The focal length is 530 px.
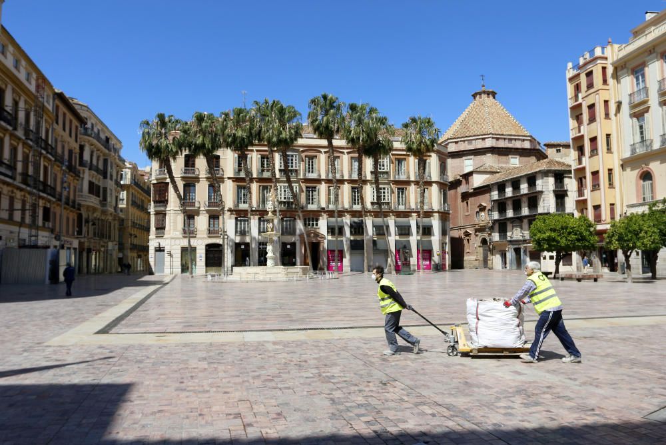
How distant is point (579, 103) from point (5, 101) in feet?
152

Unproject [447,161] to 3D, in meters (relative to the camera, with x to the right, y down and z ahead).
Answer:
(14.85, -7.83, 68.69)

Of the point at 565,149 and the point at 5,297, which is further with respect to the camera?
the point at 565,149

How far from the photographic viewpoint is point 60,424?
208 inches

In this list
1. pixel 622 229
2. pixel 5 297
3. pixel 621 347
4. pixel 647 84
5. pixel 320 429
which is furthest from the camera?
pixel 647 84

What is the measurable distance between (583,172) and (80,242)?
49.0 metres

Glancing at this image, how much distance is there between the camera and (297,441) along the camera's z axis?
481 centimetres

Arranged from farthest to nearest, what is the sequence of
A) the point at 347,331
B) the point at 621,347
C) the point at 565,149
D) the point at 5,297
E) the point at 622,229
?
the point at 565,149 > the point at 622,229 > the point at 5,297 > the point at 347,331 > the point at 621,347

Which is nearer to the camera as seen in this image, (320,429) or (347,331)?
(320,429)

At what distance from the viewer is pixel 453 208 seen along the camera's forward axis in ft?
248

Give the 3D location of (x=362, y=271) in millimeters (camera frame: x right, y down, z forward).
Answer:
(3240, 5387, 58094)

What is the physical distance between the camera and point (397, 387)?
6.75 meters

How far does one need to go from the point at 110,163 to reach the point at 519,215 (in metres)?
47.4

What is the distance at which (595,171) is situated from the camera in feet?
155

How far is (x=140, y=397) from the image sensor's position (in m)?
6.28

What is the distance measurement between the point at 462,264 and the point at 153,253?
39.9m

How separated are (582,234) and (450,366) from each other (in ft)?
114

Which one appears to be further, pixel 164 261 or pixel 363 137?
pixel 164 261

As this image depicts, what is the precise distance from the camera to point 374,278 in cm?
920

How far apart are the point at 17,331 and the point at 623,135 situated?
44.5m

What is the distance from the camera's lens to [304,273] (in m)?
40.7

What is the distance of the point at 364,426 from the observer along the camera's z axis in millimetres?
5250

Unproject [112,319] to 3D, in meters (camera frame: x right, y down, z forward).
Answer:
(-5.77, 2.52, 13.88)
